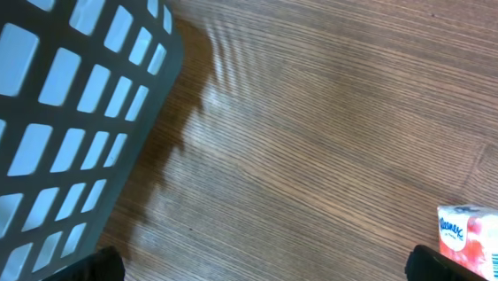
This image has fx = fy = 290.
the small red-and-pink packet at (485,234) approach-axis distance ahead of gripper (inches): 2.2
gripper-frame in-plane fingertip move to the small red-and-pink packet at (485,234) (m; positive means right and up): [+0.125, -0.037]
